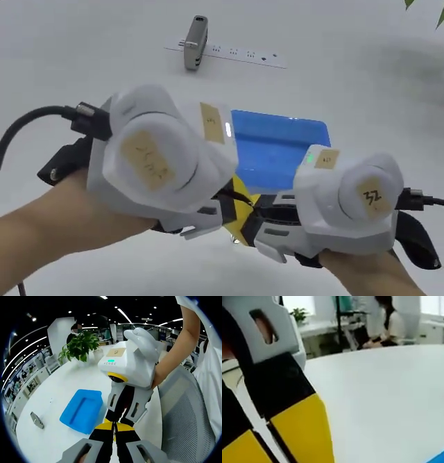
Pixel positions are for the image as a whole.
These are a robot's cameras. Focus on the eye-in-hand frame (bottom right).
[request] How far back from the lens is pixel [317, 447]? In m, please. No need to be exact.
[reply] 0.07 m or so.
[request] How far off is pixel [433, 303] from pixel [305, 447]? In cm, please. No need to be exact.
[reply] Approximately 604 cm.
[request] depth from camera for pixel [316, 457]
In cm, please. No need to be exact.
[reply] Pixel [316, 457] sits about 7 cm away.
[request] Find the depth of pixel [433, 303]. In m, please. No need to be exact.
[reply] I'd say 4.63 m.
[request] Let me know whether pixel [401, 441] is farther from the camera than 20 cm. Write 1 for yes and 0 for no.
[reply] 1
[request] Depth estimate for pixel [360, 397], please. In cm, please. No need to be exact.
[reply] Approximately 39 cm.
